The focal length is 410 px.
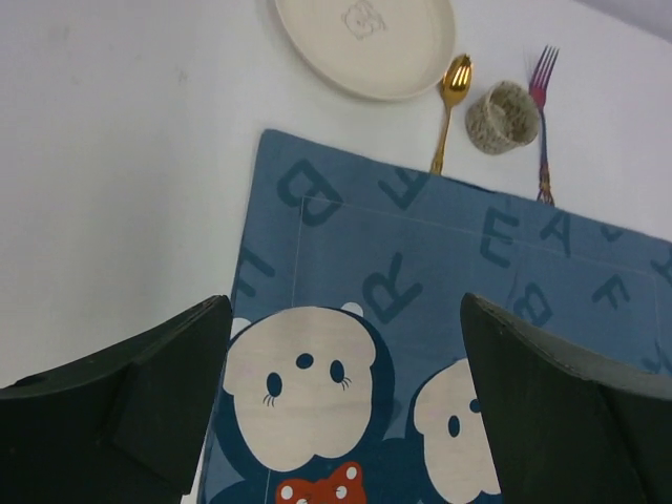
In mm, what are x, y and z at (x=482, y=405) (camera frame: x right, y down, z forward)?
(43, 47, 124)

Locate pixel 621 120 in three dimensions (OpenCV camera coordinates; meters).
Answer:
(0.386, -0.183, 0.559)

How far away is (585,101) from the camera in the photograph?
53.8 cm

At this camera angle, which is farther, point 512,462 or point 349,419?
point 349,419

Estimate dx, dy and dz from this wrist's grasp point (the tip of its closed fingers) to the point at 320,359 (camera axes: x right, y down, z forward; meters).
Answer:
(-0.019, 0.072, 0.202)

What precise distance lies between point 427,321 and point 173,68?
32.2 cm

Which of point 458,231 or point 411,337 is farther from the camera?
point 458,231

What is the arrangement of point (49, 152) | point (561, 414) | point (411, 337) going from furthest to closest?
1. point (411, 337)
2. point (49, 152)
3. point (561, 414)

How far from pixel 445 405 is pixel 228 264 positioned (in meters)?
0.240

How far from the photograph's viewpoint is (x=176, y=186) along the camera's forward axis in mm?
333

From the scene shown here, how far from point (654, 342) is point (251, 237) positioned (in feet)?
1.680

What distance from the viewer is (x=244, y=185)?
35.3 cm

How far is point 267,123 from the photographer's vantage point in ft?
1.213

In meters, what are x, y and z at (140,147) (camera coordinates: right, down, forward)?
(-0.162, -0.085, 0.327)

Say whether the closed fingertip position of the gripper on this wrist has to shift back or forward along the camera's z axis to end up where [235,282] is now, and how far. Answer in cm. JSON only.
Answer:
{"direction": "forward", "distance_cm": 18.7}

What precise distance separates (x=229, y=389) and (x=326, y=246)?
0.144m

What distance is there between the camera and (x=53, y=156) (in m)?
0.304

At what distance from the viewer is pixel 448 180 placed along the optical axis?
1.420 ft

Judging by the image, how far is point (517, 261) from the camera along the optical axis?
448 mm

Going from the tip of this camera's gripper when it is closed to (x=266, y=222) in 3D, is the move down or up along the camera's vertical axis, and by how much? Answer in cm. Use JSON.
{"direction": "up", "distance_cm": 4.6}

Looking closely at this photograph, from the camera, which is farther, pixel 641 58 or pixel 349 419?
pixel 641 58

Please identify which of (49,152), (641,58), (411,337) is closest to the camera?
(49,152)

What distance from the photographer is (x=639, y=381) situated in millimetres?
73

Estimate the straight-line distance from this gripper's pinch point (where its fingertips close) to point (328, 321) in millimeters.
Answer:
214

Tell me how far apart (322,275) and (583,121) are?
1.369ft

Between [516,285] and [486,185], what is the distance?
0.114 meters

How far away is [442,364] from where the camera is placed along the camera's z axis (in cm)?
39.3
